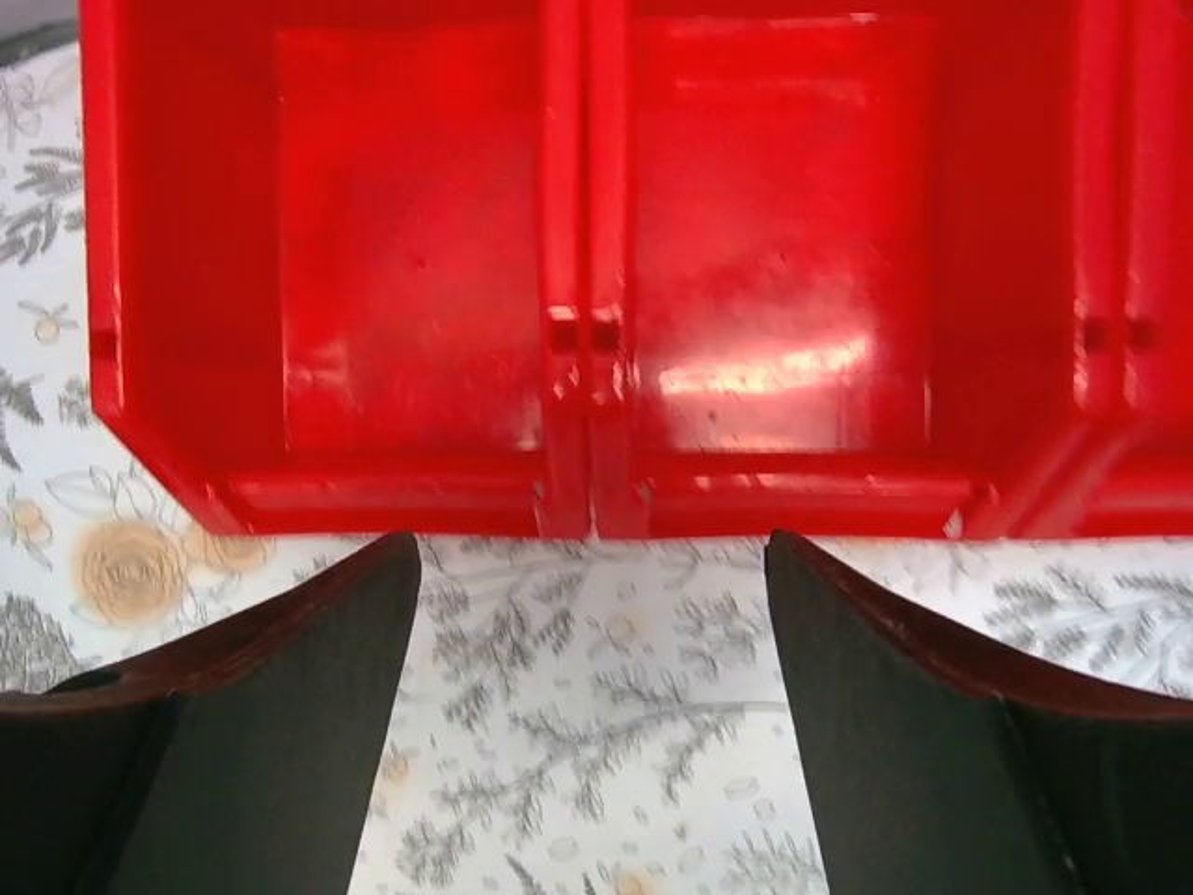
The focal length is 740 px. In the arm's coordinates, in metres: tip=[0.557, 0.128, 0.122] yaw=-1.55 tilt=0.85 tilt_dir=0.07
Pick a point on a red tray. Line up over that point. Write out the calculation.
Red tray: at (562, 269)
Spot straight below the gripper: (604, 521)
Offset right in the image ≈ -0.009 m
Offset up in the image ≈ 0.062 m
Image right, in the arm's axes = (cos(yaw), sin(yaw)) = (cos(-1.55), sin(-1.55)) = (0.021, -1.000)
Image up, in the arm's axes = (-sin(yaw), cos(yaw)) = (1.000, 0.021)
Move = offset right × image right + offset up × image up = -0.009 × (0.021, -1.000) + 0.062 × (1.000, 0.021) = (0.062, 0.010) m
New position = tip + move = (0.557, 0.128) + (0.062, 0.010) = (0.619, 0.138) m
Distance to move = √(0.062² + 0.010²) = 0.063 m
Lined up already (within 0.02 m)? 0.063 ≥ 0.02, so no
